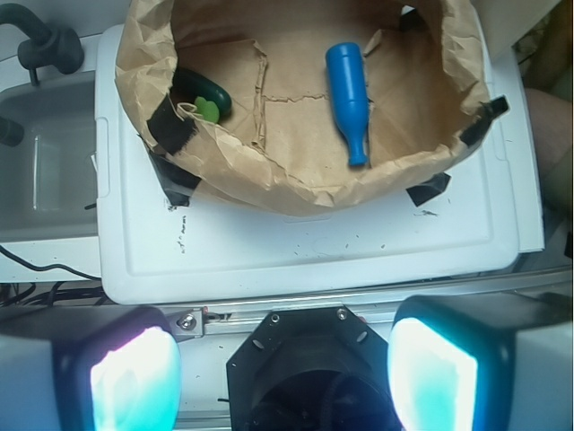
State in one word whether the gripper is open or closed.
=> Open
What depth does the camera see the spot at pixel 465,42 at?
=> 7.3 in
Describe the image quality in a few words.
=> Slightly soft, with overexposed glowing fingertips
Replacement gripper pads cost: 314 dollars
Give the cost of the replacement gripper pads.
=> 314 dollars
If you stretched a string from the white plastic board at 296,242 straight to the grey sink at 44,161, how long would it be?
=> 14.2 in
Tell me how far it is between the spot at pixel 259,30 and the spot at pixel 509,98.
=> 10.7 in
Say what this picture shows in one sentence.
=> A gripper with two glowing fingers faces a white surface holding an open brown paper bag, with a blue bottle-shaped object and some green items inside the bag and a grey sink to the left.
What distance is the white plastic board at 296,242 from the camera at?
=> 11.2 in
